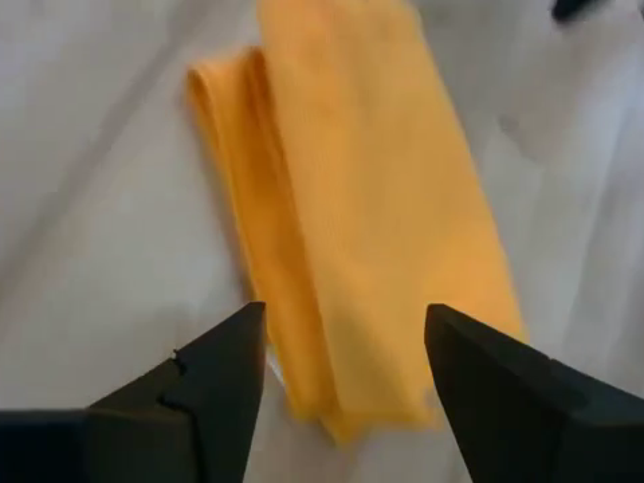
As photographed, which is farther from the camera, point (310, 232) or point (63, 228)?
point (310, 232)

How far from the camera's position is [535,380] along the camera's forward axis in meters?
0.067

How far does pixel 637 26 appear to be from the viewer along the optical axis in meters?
0.312

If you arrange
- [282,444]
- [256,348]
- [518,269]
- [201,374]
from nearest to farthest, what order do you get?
1. [201,374]
2. [256,348]
3. [282,444]
4. [518,269]

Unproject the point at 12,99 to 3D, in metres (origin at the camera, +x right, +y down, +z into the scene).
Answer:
(-0.097, -0.044, 0.132)

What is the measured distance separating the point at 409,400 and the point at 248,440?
3.40 inches

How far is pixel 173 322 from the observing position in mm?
145

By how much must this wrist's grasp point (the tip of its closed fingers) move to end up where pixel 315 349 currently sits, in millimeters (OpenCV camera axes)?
(-9, 20, 51)

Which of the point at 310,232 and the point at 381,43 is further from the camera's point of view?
the point at 381,43

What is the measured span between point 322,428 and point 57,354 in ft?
0.315

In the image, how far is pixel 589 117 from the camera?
0.888 feet

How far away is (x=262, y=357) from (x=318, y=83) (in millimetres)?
113

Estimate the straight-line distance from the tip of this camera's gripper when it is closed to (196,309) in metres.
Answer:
0.064

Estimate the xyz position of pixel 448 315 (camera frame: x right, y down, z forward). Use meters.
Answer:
(0.028, 0.017, 0.097)

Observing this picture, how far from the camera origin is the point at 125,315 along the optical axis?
0.456 feet

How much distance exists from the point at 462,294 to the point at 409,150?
0.213ft

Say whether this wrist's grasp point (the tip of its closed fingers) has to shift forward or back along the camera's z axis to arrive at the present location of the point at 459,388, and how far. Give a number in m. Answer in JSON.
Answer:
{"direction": "back", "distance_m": 0.022}

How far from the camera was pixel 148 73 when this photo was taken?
152 millimetres

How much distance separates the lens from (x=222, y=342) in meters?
0.080

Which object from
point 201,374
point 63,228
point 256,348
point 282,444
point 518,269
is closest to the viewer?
point 201,374

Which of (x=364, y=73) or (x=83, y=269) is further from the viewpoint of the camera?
(x=364, y=73)

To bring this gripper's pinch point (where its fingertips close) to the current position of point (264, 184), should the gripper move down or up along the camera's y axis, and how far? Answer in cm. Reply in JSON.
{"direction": "up", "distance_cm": 4.2}

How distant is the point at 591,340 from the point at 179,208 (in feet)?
0.751

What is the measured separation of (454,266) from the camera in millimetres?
187

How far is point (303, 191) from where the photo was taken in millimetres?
159

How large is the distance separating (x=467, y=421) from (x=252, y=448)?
0.094m

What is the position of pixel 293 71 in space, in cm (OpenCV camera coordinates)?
(-1.1, -6.4, 16.4)
